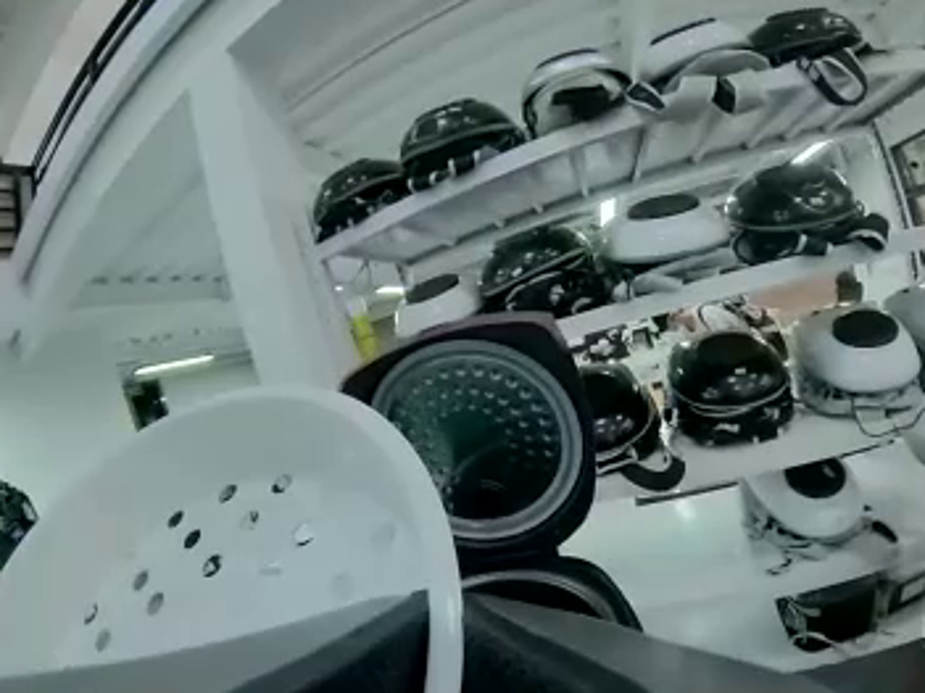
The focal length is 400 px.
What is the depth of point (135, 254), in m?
2.477
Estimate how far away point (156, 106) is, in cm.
111.8
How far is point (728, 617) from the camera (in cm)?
126.6
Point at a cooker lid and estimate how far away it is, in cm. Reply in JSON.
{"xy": [488, 415], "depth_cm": 41.6}
